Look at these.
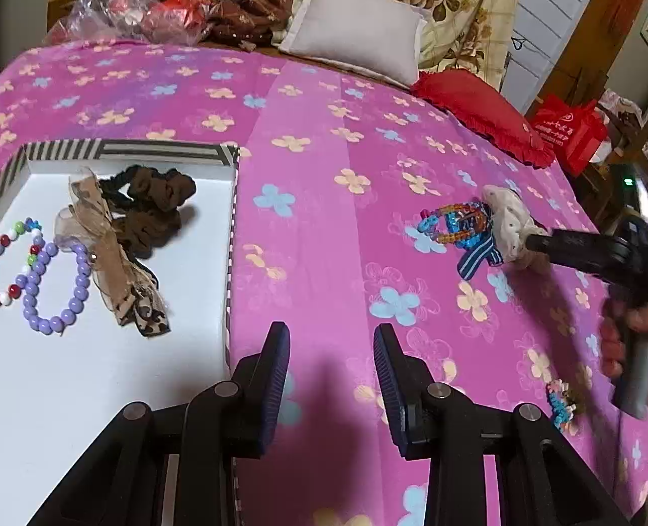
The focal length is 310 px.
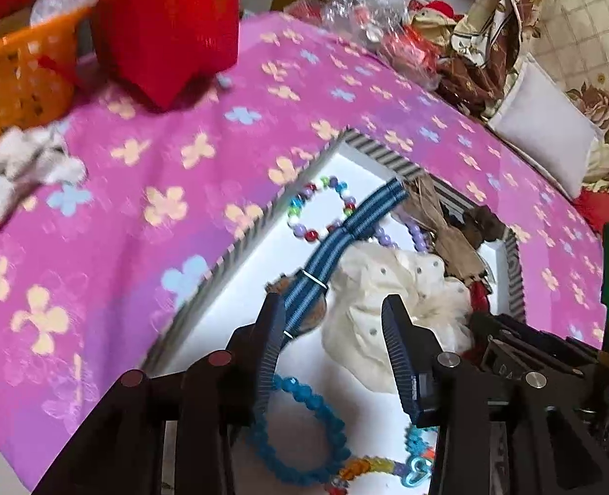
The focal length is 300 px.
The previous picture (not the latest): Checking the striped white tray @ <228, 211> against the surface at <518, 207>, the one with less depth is the striped white tray @ <228, 211>.
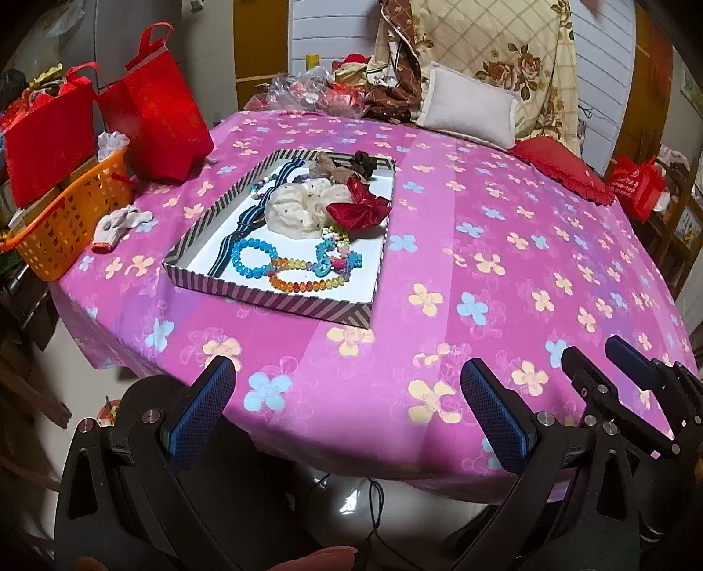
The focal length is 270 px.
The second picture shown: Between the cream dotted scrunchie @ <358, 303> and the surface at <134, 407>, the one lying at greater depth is the cream dotted scrunchie @ <358, 303>.
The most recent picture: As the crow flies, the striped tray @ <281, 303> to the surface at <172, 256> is 147 mm.
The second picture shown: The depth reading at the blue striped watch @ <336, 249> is 212 mm.
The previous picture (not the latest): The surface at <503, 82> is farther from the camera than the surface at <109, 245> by 516 mm.
